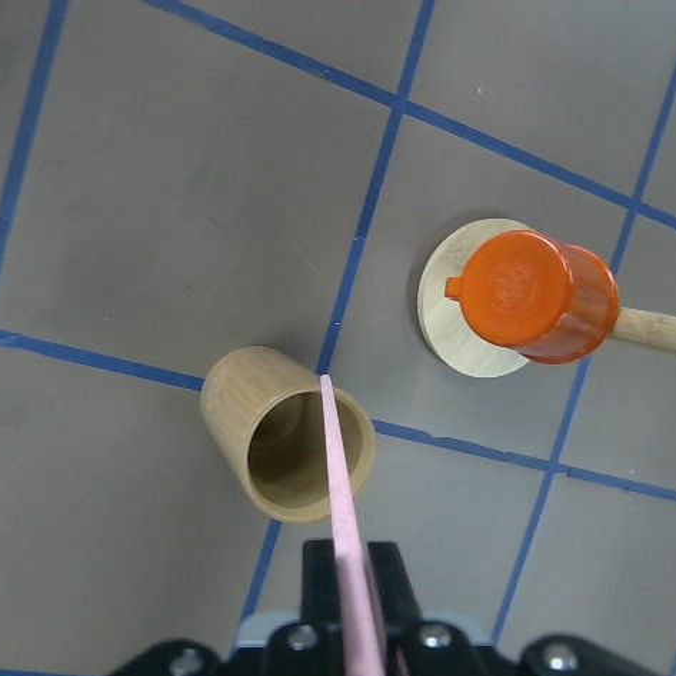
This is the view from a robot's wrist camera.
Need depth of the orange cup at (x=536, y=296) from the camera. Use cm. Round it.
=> Depth: 36 cm.
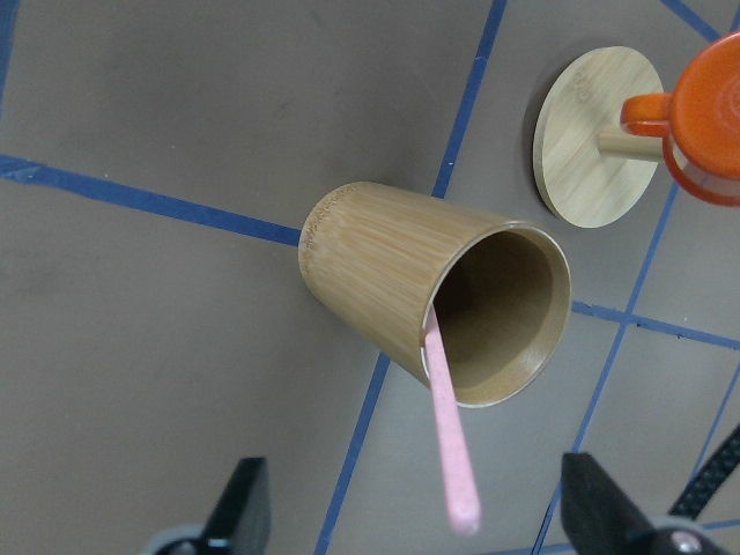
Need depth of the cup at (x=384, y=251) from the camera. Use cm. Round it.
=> Depth: 23 cm.
